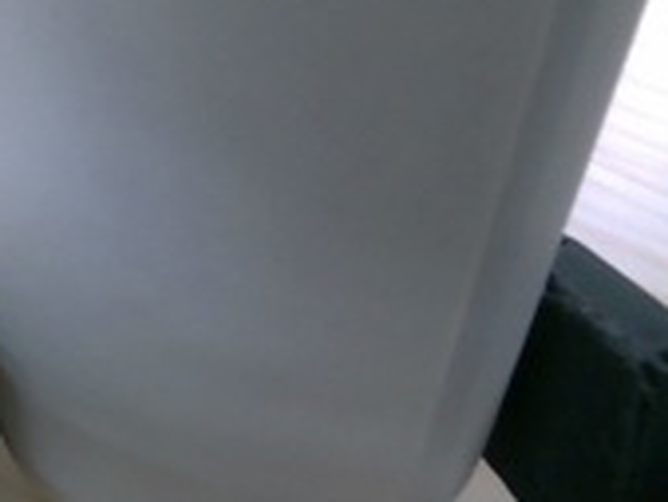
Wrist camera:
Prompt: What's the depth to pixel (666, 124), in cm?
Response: ~18.8cm.

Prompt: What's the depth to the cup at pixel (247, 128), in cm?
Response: ~5.2cm.

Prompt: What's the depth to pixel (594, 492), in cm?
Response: ~8.1cm.

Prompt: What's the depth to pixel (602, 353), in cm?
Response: ~7.9cm.

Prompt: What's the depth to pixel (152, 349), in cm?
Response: ~6.4cm.

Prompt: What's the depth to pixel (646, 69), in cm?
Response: ~19.7cm.

